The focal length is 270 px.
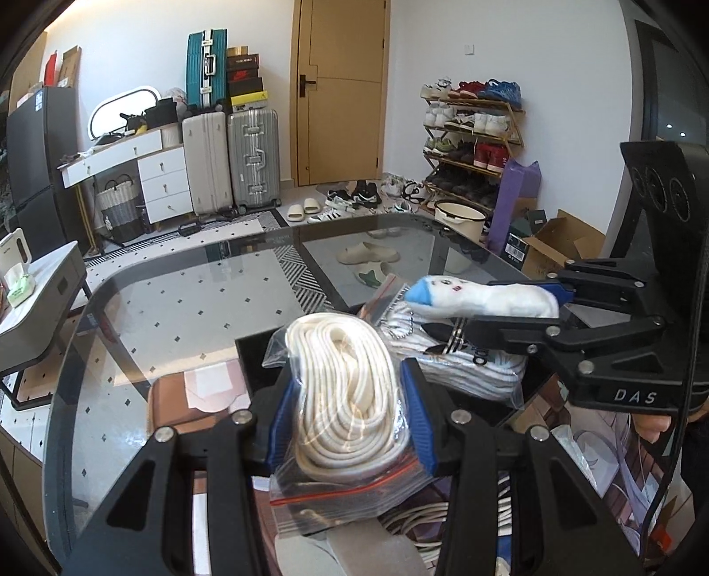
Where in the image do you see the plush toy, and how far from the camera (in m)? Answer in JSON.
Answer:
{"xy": [483, 297], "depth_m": 0.137}

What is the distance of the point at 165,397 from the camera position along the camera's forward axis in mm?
186

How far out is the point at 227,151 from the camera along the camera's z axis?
1.48 m

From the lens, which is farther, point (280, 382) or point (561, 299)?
point (561, 299)

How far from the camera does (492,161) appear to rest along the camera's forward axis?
1.25 m

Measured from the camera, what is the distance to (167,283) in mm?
342

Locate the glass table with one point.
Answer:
(177, 310)

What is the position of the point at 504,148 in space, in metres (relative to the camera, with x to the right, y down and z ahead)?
(0.839, -0.809, 1.177)

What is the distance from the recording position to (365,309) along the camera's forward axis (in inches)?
7.28

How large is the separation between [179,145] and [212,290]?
1652 millimetres

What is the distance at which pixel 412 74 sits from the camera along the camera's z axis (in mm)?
1732

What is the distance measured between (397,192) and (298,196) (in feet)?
2.57

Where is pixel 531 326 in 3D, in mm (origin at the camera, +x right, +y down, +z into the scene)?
(86, 15, 111)

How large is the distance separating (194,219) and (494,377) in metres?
1.99

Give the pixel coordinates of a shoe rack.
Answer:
[470, 138]

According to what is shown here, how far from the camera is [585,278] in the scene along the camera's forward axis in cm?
12.5

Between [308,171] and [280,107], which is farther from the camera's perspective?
[308,171]

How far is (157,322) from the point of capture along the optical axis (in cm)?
27.3

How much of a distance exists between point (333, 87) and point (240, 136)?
1.06m
